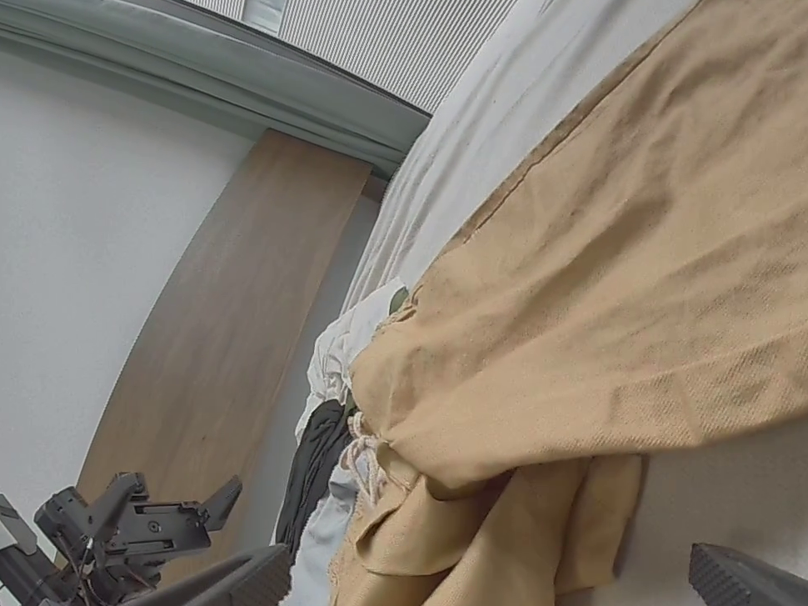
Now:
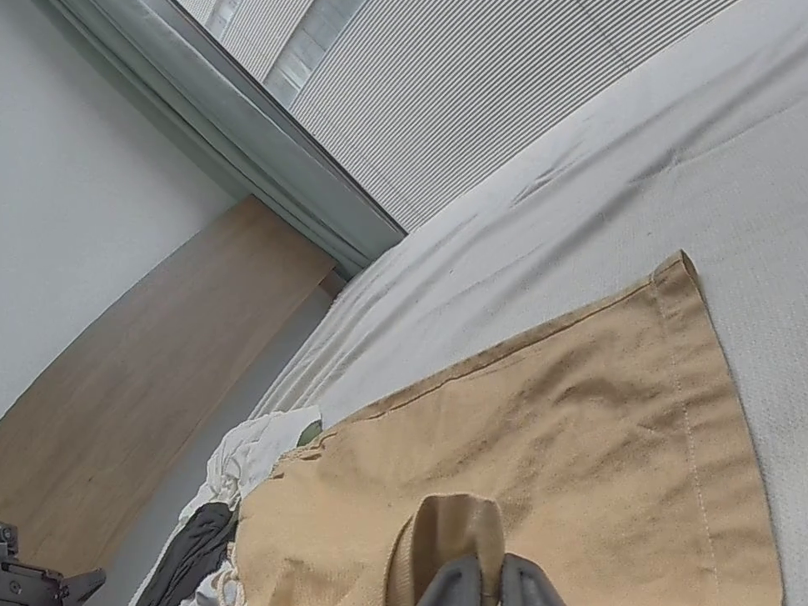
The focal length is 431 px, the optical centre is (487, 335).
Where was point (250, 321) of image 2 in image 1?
[307, 245]
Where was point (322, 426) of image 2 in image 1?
[409, 287]
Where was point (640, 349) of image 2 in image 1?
[737, 25]
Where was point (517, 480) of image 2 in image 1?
[647, 181]
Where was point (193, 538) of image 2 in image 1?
[313, 441]
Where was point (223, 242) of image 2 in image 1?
[256, 181]
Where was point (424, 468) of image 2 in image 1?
[533, 243]
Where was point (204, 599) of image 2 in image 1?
[339, 488]
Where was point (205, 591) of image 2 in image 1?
[338, 479]
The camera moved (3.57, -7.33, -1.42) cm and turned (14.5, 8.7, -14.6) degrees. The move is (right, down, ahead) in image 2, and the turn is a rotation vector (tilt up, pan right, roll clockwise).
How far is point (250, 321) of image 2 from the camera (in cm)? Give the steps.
Match in image 1: (307, 245)
Lens distortion: too large to triangulate
Depth ≈ 113.8 cm
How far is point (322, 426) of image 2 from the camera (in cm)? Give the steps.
Match in image 1: (409, 287)
Lens distortion: too large to triangulate
Depth ≈ 54.0 cm
